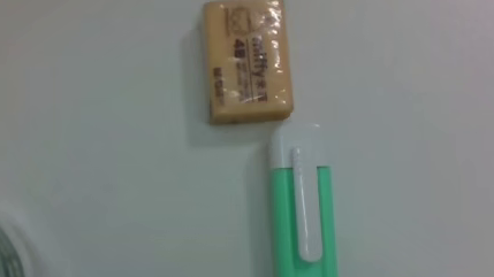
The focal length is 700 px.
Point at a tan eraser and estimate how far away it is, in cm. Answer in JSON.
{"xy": [244, 29], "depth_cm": 19.3}
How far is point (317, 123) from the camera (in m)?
0.20
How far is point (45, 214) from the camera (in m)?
0.20
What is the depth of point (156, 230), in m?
0.20
